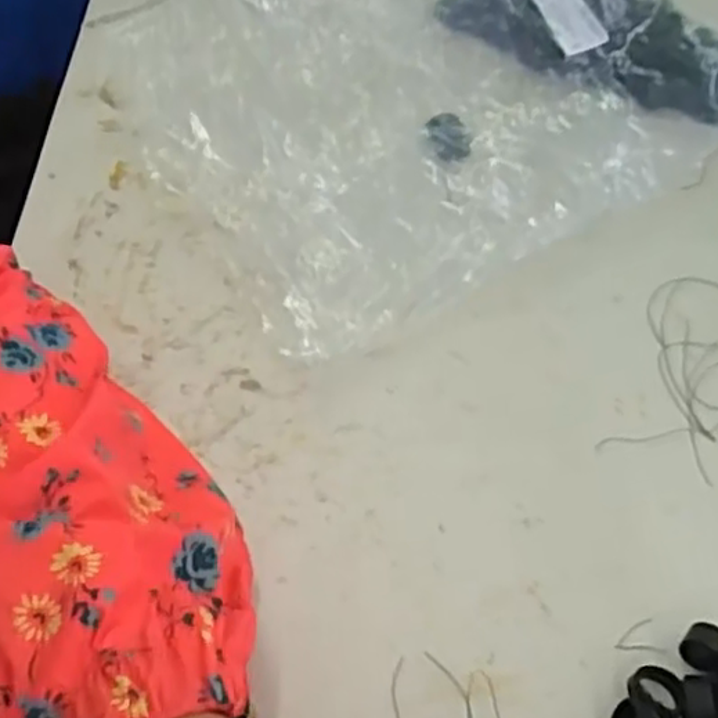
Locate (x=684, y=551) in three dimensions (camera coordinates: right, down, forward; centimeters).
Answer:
(13.4, 7.9, 34.8)

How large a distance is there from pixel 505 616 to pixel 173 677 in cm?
14.2

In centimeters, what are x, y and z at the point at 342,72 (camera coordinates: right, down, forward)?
(-0.9, -15.1, 45.1)

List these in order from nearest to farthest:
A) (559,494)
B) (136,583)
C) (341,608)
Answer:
1. (136,583)
2. (341,608)
3. (559,494)

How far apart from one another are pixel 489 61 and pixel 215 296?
225 millimetres

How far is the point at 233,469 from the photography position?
36.6 cm

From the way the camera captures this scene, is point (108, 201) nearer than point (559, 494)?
No

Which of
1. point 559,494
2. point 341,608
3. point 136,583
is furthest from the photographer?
point 559,494

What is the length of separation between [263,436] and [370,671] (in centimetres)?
11.2

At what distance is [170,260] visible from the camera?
17.24 inches

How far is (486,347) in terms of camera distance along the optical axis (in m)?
0.41

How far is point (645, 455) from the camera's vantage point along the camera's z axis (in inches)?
14.87

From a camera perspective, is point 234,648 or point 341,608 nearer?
point 234,648

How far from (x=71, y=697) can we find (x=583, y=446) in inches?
9.36

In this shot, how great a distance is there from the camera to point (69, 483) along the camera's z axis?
27.5 cm

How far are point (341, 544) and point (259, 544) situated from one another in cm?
3.3

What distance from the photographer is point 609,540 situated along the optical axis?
13.87 inches

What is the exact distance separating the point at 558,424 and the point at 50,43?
1144mm

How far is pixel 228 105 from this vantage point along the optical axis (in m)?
0.44

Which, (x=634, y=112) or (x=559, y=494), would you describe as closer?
(x=559, y=494)

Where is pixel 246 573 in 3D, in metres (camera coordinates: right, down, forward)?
(-0.043, 0.083, 0.325)

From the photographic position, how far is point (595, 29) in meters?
0.51

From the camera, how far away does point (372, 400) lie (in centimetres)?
39.2
